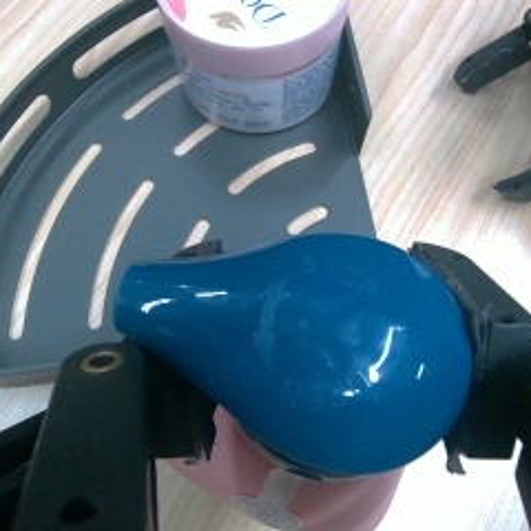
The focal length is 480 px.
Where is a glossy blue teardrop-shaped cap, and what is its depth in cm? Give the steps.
Position in the image: (308, 326)
Opposite edges: (220, 257), (443, 434)
Apparent size = sqrt((443 - 220)^2 + (434 - 257)^2) = 285 px
Physical size: about 4.7 cm
Depth = focal length * physical size / apparent size = 480 * 4.7 / 285 = 7.9 cm
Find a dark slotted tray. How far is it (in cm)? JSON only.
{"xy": [18, 200], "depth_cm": 26.6}
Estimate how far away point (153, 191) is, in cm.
26.9
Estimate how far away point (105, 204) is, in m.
0.267
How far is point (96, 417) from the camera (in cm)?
6.2
